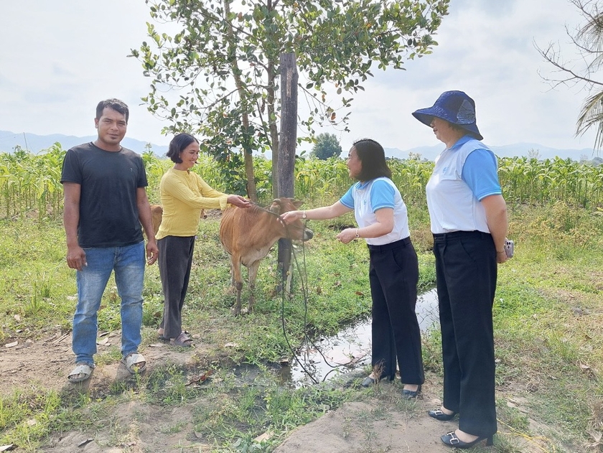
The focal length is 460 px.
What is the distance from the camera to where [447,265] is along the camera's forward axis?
289 centimetres

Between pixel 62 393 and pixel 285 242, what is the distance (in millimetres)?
3026

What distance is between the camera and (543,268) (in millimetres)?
7711

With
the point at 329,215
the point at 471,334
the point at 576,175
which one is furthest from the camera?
the point at 576,175

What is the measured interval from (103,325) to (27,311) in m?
1.04

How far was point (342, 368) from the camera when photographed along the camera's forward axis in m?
4.42

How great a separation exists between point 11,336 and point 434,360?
448cm

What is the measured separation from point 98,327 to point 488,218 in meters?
4.45

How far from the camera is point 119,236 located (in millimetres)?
3904

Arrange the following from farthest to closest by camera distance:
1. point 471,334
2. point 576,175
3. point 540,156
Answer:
1. point 540,156
2. point 576,175
3. point 471,334

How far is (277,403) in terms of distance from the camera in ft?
11.6

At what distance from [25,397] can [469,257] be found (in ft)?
11.7

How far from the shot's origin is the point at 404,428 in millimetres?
3160

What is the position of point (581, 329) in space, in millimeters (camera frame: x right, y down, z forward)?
(3065, 1122, 4996)

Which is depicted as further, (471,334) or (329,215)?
(329,215)

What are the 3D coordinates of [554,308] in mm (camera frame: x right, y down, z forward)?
(3193, 1033, 5766)

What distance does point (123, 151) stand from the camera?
3.99 metres

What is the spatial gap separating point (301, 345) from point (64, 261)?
4.76 meters

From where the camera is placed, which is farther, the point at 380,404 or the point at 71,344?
the point at 71,344

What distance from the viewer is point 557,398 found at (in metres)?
3.70

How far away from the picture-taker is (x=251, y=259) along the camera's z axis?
5672 millimetres

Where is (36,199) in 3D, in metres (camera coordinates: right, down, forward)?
(-6.46, -0.66, 11.13)

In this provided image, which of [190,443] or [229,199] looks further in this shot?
[229,199]
